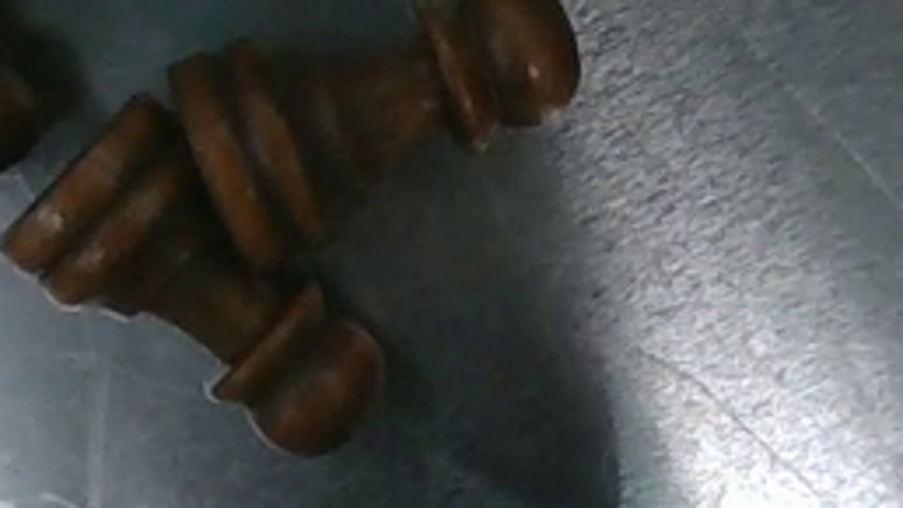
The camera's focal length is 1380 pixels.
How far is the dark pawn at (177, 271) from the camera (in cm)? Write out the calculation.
True span ≈ 2.7 cm
Opposite edges: (72, 168), (348, 437)
Span in the image = √((348 - 72)² + (437 - 168)²) = 385 px
Depth = focal length × true span / span in the image = 1380 × 2.7 / 385 = 9.7 cm
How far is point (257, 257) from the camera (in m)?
0.095
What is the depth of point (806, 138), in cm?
10.8
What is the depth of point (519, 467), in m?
0.111
